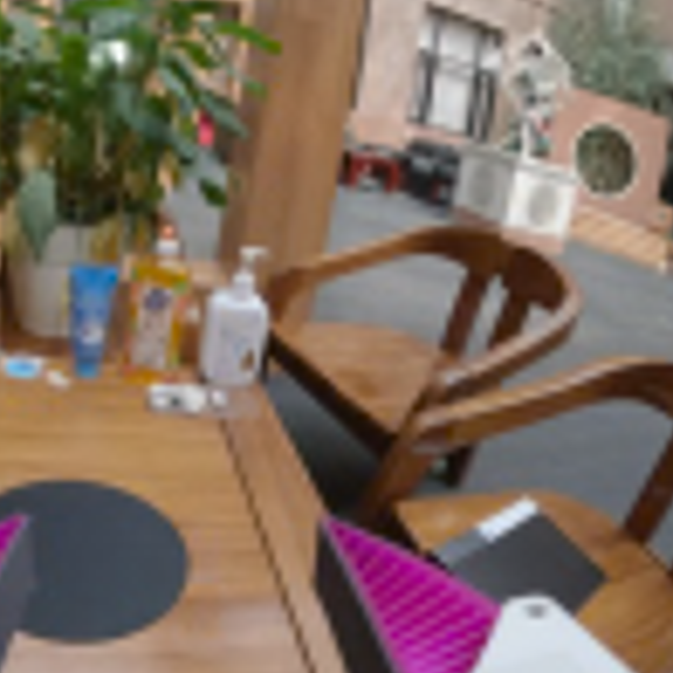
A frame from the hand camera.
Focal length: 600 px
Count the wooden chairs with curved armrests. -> Two chairs.
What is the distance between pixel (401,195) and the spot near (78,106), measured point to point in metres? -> 6.53 meters.
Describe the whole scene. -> A wooden table holds a leafy plant in a pale pot, a blue tube, a bottle of yellow-orange liquid, a white pump bottle and a round dark mat. Two wooden armchairs stand to the right, one with a flat dark item on its seat, and magenta and dark gripper parts show at the bottom edge. Behind them are a wooden post, grey paving, a building with a window and a wall with a round opening.
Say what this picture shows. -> A wooden table with bottles, a plant and a round dark mat on it stands beside wooden chairs, with a paved area and a building beyond.
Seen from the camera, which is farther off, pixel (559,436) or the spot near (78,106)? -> Pixel (559,436).
